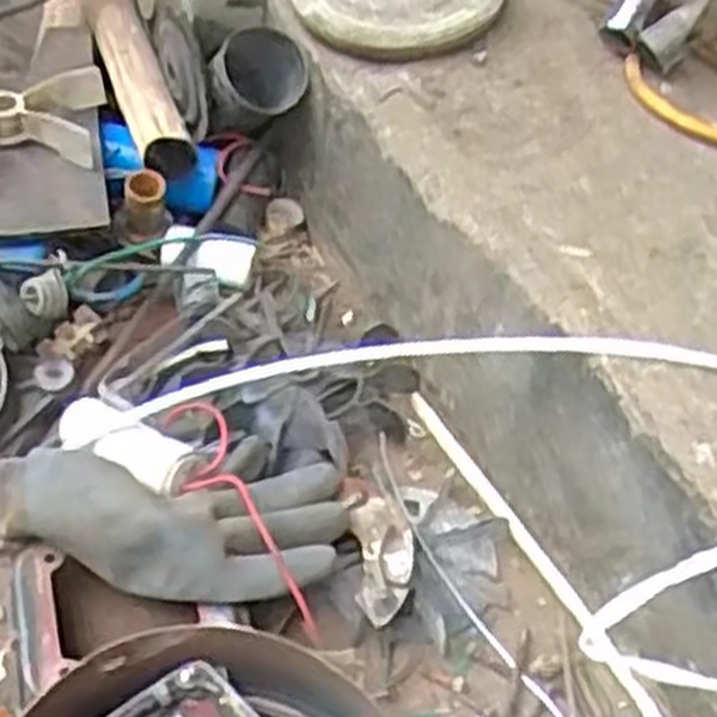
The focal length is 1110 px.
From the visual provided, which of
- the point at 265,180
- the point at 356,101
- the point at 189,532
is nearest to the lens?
the point at 189,532

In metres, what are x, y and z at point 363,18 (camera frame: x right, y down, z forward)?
(0.003, -0.225, 0.738)

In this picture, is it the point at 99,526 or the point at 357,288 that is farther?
the point at 357,288

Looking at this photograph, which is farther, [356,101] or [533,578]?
[356,101]

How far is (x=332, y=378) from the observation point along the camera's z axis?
28.44 inches

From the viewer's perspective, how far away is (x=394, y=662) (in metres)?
0.610

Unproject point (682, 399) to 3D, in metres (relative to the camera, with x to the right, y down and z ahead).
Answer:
(0.154, 0.020, 0.526)

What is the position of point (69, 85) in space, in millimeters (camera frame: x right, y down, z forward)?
(-206, -195, 795)

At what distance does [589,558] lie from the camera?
606 mm

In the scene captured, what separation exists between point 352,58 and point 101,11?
0.820 ft

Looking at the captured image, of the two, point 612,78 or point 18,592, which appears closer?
point 18,592

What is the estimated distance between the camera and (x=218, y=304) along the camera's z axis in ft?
2.488

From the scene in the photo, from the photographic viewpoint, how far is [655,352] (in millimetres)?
547

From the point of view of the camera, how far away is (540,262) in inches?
23.62

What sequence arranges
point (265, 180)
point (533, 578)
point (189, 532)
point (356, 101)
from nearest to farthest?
point (189, 532) → point (533, 578) → point (356, 101) → point (265, 180)

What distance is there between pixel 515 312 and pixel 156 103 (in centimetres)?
34.4

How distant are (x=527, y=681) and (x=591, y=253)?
0.235m

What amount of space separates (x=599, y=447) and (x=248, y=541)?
190mm

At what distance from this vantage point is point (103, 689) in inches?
19.93

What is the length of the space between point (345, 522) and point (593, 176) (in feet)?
0.794

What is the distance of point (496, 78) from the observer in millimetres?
722

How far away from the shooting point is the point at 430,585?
630mm

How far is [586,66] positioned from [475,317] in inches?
7.74
